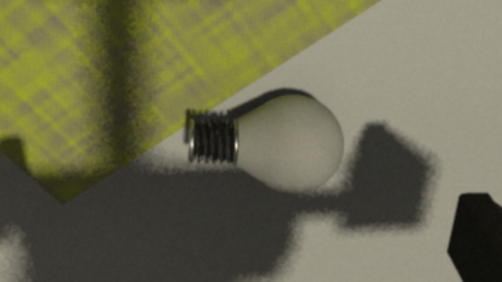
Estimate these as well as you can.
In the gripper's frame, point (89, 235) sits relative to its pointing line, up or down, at 5 centimeters down.
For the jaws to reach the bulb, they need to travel 2 centimeters right, 0 centimeters up and 3 centimeters forward.
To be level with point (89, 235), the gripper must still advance 6 centimeters.
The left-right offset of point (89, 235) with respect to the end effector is 5 centimeters left.
